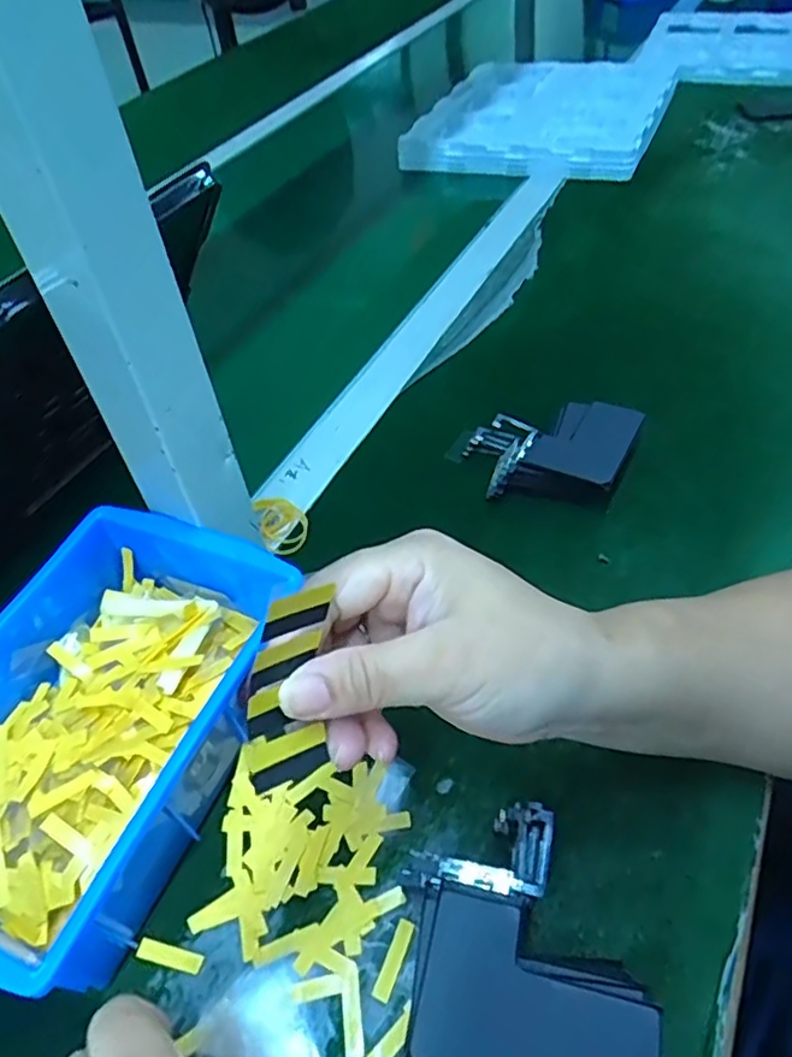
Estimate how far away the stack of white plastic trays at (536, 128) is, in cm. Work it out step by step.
Endpoints: (415, 123), (660, 123)
Actual span ≈ 30.8 cm
Apparent span = 660 - 415 = 245 px
Focal length ≈ 680 px
Depth = focal length × actual span / apparent span = 680 × 30.8 / 245 = 85.5 cm
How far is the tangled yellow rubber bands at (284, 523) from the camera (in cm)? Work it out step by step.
Endpoints: (281, 498), (281, 556)
Actual span ≈ 3.9 cm
Apparent span = 556 - 498 = 58 px
Depth = focal length × actual span / apparent span = 680 × 3.9 / 58 = 45.7 cm
